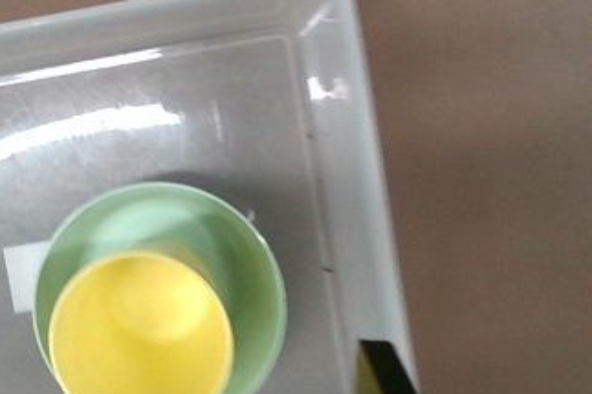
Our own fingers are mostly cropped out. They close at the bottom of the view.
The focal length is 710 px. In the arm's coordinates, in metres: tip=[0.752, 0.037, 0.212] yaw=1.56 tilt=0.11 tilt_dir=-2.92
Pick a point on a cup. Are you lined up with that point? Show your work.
Cup: pixel (158, 294)
Going straight down, the gripper lands at: (191, 275)
Error right in the image ≈ -0.017 m
Error up in the image ≈ -0.013 m
Image right, in the arm's axes = (cos(yaw), sin(yaw)) = (cos(1.56), sin(1.56)) = (0.011, 1.000)
Image up, in the arm's axes = (-sin(yaw), cos(yaw)) = (-1.000, 0.011)
Move = error right × image right + error up × image up = -0.017 × (0.011, 1.000) + (-0.013) × (-1.000, 0.011) = (0.013, -0.017) m
New position = tip + move = (0.752, 0.037) + (0.013, -0.017) = (0.765, 0.020) m
Distance to move = √(0.013² + (-0.017)²) = 0.021 m
Lined up (within 0.02 m)? 0.021 ≥ 0.02, so no
